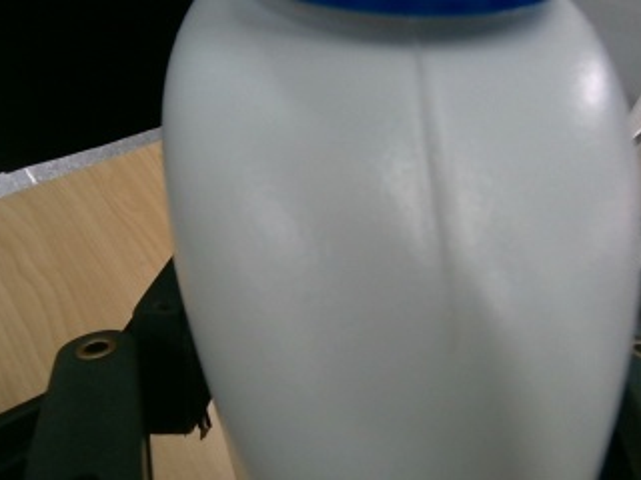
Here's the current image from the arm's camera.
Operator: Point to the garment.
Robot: This photo doesn't show any garment.
Operator: Find the bottle. Give the pixel, then the depth in centimeters.
Robot: (399,249), 6.0 centimeters
